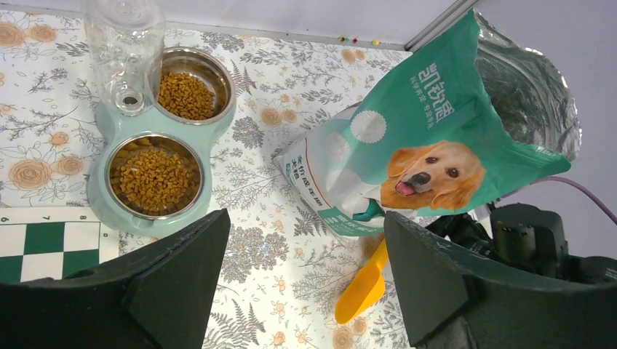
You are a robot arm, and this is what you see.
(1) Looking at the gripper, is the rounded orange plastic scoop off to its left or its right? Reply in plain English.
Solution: For the rounded orange plastic scoop, it's right.
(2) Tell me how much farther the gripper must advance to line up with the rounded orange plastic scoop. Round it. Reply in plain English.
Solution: Roughly 4 inches.
